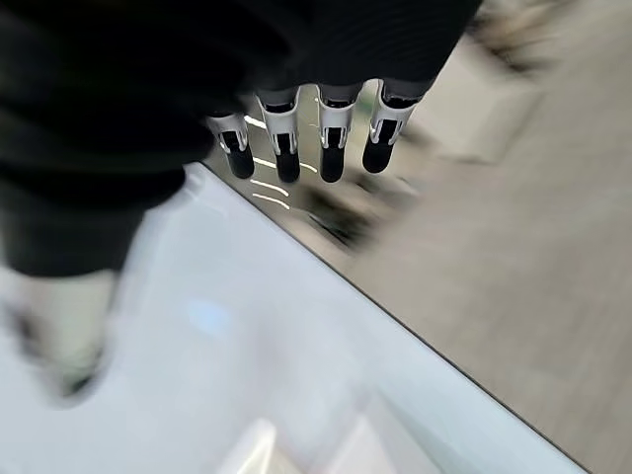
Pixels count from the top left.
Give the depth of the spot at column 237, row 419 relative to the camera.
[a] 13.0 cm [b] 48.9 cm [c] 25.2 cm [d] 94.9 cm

b

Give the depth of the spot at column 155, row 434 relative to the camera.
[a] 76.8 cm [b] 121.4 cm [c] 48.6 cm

c

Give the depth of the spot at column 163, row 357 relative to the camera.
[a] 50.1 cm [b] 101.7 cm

a

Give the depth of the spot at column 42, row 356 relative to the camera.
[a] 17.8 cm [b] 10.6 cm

a

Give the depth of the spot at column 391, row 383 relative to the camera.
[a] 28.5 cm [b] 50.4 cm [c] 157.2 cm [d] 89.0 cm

b

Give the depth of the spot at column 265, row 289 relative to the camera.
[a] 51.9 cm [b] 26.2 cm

a

